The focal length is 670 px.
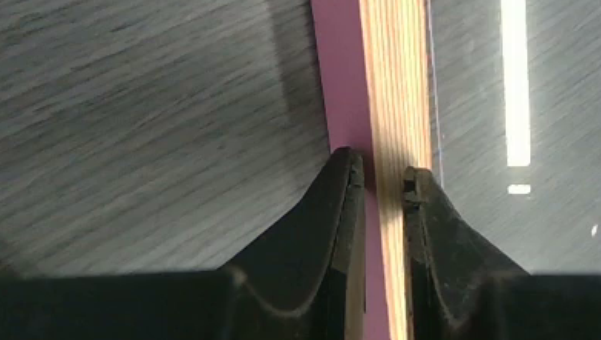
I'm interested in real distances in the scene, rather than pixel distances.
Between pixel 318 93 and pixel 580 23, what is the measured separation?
9.1cm

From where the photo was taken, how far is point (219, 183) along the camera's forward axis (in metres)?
0.151

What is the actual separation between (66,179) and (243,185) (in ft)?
0.122

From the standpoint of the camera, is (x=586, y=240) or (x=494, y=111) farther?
(x=586, y=240)

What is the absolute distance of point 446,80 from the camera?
0.171 m

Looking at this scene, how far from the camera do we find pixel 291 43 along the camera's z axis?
0.143m

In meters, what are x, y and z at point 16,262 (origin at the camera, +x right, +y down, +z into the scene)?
(-0.053, 0.017, 0.137)

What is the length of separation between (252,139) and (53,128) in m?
0.041

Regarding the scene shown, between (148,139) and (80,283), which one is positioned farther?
(148,139)

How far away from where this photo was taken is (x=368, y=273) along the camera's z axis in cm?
17.0

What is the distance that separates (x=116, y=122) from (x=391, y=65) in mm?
55

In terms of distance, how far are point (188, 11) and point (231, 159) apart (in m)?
0.035

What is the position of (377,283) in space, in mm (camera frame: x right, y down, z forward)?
(20, 28, 170)

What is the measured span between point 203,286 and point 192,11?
9.7 cm

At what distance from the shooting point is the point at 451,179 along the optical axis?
7.46 inches

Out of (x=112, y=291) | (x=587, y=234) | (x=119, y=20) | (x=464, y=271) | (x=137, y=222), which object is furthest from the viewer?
(x=587, y=234)

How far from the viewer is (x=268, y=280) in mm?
83

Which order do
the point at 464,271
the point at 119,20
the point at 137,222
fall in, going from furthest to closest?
the point at 137,222, the point at 119,20, the point at 464,271

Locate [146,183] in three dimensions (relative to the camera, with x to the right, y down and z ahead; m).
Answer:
(-0.031, 0.002, 0.142)

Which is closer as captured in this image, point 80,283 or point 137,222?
point 80,283

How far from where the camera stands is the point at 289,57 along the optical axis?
5.70 inches

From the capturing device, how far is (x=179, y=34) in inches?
5.15

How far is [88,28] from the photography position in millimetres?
122
